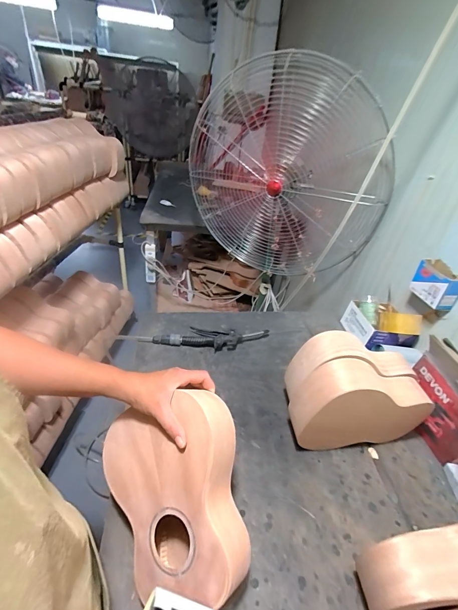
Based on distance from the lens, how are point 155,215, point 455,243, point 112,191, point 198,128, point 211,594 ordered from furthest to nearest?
1. point 155,215
2. point 112,191
3. point 198,128
4. point 455,243
5. point 211,594

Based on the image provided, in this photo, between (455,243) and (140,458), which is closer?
(140,458)

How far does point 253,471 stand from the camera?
0.575 m

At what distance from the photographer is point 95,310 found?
1455 mm

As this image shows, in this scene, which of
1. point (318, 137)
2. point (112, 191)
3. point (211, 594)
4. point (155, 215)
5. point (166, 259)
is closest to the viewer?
point (211, 594)

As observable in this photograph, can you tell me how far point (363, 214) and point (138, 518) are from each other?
3.555 feet

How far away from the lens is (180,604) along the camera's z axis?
1.098ft

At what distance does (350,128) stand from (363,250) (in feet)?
1.334

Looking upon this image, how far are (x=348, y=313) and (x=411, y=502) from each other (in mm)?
507

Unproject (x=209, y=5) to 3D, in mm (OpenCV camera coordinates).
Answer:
(-135, -2090, 2084)

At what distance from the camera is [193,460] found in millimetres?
413

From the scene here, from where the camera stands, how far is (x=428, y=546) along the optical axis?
0.375 meters

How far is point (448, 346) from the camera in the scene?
0.606 metres

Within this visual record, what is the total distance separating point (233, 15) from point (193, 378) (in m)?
2.216

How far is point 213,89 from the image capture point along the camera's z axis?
232.0cm

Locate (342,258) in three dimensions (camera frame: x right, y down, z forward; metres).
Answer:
(0.446, -0.184, 1.173)

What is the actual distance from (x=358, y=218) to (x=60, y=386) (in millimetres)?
1065

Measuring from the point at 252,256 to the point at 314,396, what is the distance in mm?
883

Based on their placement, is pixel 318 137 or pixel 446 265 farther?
pixel 318 137

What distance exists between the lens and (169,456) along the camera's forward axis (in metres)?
0.430

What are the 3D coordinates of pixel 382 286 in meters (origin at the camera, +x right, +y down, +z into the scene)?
(0.577, -0.069, 1.121)

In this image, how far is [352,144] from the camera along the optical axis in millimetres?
973

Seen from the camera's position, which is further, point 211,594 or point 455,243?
point 455,243
